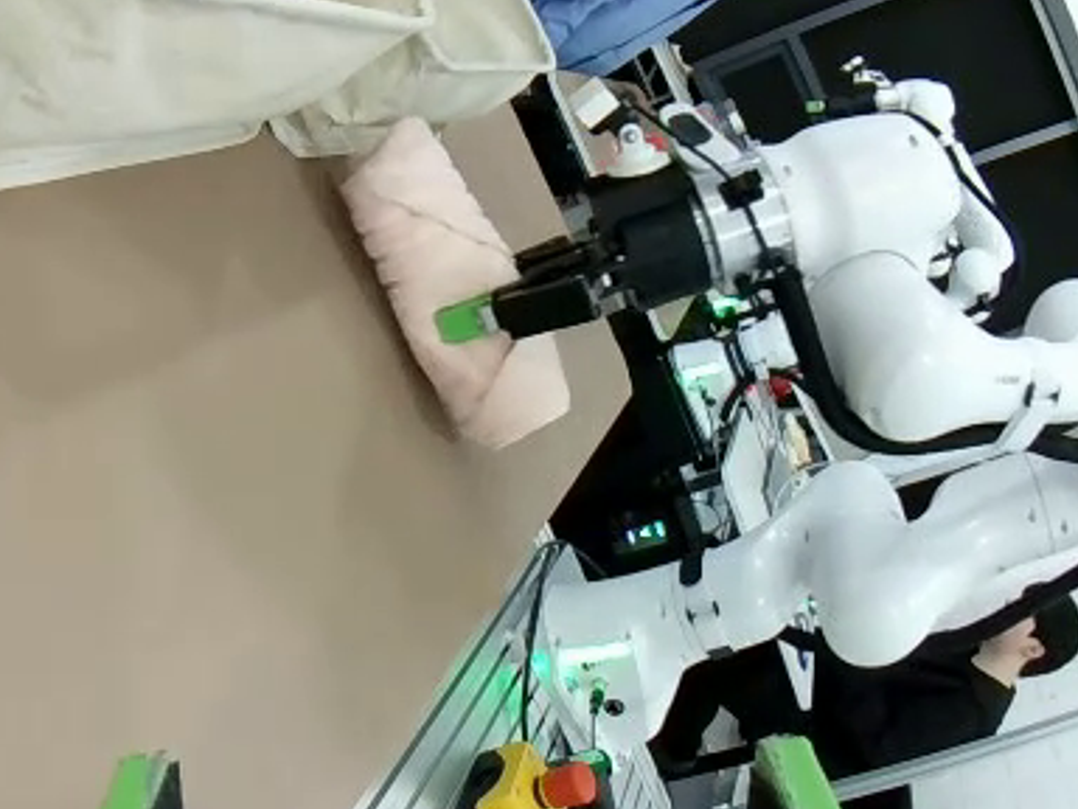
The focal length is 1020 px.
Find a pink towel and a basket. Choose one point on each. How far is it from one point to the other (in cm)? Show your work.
Pink towel: pixel (450, 279), depth ≈ 62.4 cm
Basket: pixel (37, 37), depth ≈ 30.3 cm
Gap in the image plane ≈ 14.1 cm
Depth gap = 62.4 - 30.3 = 32.1 cm
Total distance = √(gap in the image plane² + depth gap²) = √(14.1² + 32.1²) = 35.1 cm
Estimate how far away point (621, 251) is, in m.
0.61
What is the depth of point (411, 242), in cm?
61.6
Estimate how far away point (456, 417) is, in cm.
65.5
